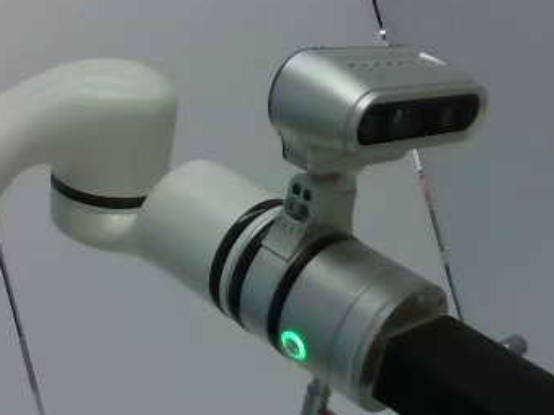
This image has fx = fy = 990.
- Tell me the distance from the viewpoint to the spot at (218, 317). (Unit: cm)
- It's 87.5 centimetres away.
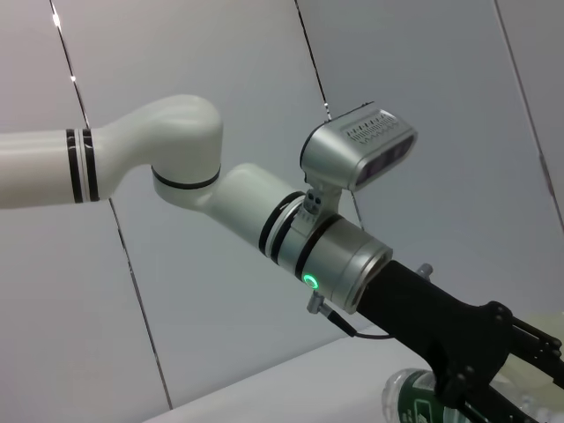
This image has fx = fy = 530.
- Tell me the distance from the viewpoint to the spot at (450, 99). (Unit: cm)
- It's 68.8 centimetres away.
